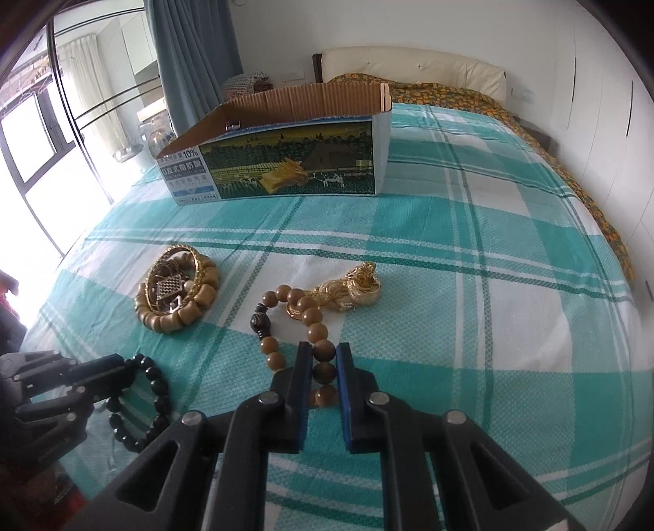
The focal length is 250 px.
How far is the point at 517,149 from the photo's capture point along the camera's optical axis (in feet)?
1.014

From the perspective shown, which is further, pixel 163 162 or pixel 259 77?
pixel 259 77

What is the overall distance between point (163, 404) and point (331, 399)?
0.373 ft

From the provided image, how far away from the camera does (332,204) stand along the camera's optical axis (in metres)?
0.242

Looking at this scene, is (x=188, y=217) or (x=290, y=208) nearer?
(x=290, y=208)

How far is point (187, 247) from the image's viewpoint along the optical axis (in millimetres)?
196

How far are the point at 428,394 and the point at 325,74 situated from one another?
2.447 metres

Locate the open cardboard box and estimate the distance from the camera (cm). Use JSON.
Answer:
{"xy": [286, 163], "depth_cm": 22.9}

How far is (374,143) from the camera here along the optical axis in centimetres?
19.8

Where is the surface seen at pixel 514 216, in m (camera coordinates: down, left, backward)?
(-0.069, -0.202, -0.200)

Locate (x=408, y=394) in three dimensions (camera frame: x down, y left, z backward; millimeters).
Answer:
(62, -48, -123)

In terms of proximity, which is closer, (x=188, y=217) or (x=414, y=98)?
(x=188, y=217)

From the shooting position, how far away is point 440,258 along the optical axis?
0.592 ft

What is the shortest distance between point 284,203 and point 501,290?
0.222m

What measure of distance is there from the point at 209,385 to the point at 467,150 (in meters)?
0.431

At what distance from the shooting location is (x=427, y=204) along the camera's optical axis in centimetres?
22.5

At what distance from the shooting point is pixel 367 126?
183 mm

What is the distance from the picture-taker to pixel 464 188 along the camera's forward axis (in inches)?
9.35

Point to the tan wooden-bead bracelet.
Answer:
(316,332)
